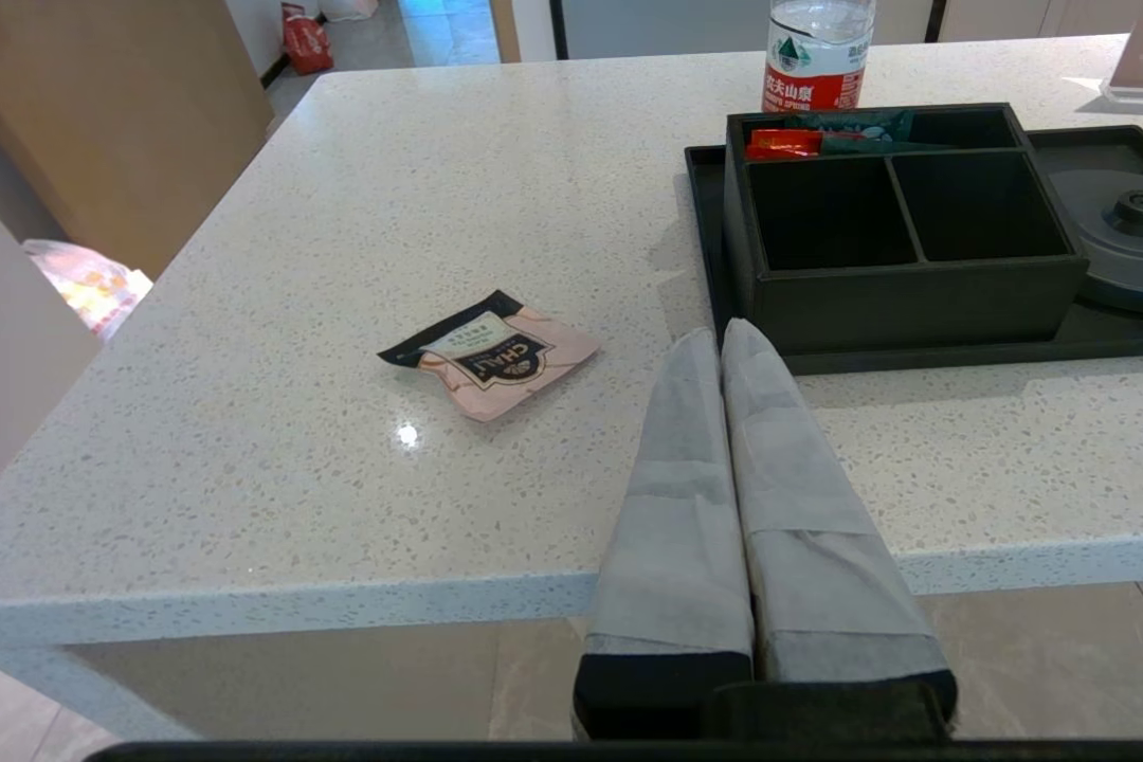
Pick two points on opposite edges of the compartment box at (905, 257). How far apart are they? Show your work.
Physical size ≈ 9.9 cm
Opposite edges: (901, 153), (909, 345)
Size in pixels = √((909 - 901)² + (345 - 153)²) = 192 px
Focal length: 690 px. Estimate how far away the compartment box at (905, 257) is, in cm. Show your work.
Distance = focal length × physical size / size in pixels = 690 × 9.9 / 192 = 35.6 cm
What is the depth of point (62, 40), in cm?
153.8
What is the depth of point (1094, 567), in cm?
30.4
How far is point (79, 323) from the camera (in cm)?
142.3
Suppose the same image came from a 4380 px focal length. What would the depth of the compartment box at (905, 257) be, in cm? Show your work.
Distance = focal length × physical size / size in pixels = 4380 × 9.9 / 192 = 225.8 cm
